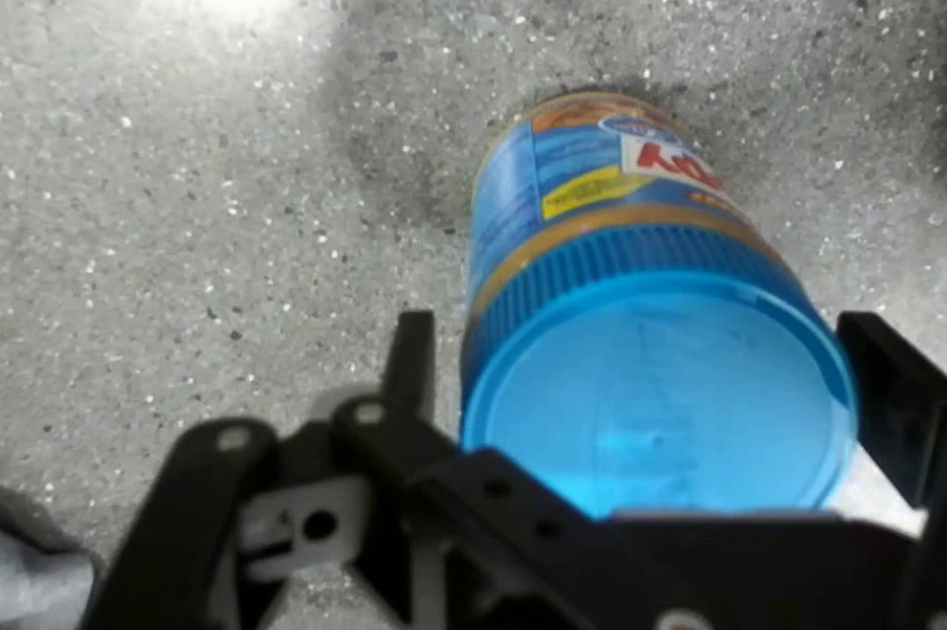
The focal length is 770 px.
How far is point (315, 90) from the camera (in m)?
0.236
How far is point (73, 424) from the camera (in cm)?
29.2
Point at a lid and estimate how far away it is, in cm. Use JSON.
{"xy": [660, 396], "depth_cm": 14.0}
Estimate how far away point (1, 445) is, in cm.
29.5
